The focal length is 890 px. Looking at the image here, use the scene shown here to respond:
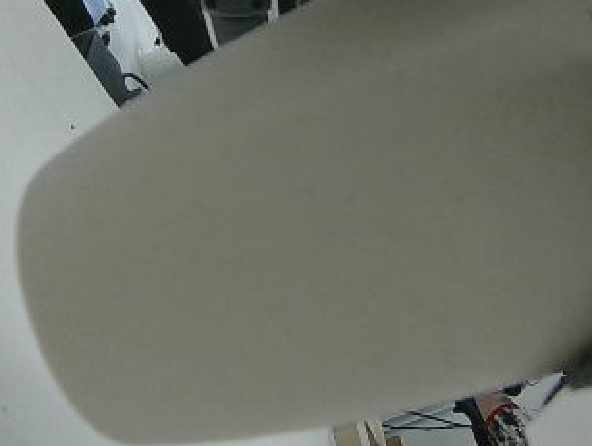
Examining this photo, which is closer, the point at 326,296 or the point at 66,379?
the point at 326,296

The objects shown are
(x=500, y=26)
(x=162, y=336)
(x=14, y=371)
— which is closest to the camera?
(x=500, y=26)

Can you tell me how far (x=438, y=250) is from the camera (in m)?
0.107

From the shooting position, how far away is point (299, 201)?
0.363 ft

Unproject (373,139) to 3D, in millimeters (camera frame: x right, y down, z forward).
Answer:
(9, -10, 105)

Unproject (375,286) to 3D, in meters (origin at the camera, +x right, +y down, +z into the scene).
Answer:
(0.010, 0.008, 0.112)

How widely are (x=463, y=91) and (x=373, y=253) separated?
2.3 centimetres

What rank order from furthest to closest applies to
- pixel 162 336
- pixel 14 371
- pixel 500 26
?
pixel 14 371 → pixel 162 336 → pixel 500 26

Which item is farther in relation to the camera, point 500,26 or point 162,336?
point 162,336

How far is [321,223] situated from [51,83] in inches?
23.34

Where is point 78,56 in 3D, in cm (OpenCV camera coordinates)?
(-18.2, -13.9, 74.2)

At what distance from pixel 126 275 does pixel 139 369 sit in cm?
1.5

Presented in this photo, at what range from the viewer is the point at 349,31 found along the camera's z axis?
0.108 meters

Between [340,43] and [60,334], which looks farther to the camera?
[60,334]

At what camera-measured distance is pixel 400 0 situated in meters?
0.106

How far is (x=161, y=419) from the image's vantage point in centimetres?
13.5

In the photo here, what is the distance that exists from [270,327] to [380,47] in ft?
0.131

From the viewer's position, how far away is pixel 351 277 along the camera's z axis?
0.368 feet

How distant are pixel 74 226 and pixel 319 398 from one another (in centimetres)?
4.2

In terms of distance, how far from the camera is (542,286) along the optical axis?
0.351 ft

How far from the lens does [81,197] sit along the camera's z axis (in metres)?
0.127

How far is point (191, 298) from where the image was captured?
0.122 metres
